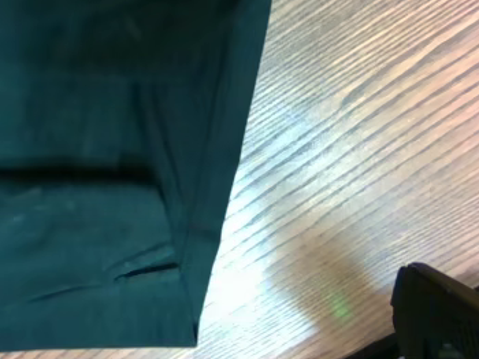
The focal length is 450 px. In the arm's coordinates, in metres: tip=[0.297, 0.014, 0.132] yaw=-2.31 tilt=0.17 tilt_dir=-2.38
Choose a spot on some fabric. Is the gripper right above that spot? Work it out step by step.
Fabric: pixel (7, 23)
Where the gripper would land: (138, 72)
Gap right in the picture ≈ -0.060 m
Gap up in the picture ≈ 0.027 m
Picture right, in the arm's axes = (cos(yaw), sin(yaw)) = (cos(-2.31), sin(-2.31)) = (-0.674, -0.739)
Picture up, in the arm's axes = (-sin(yaw), cos(yaw)) = (0.739, -0.674)
Move = gap right × picture right + gap up × picture up = -0.060 × (-0.674, -0.739) + 0.027 × (0.739, -0.674) = (0.060, 0.026) m
Target = tip + move = (0.297, 0.014) + (0.060, 0.026) = (0.357, 0.040) m
Length of the move = √(0.060² + 0.026²) = 0.065 m
Lined up (within 0.02 m)? 0.065 ≥ 0.02, so no
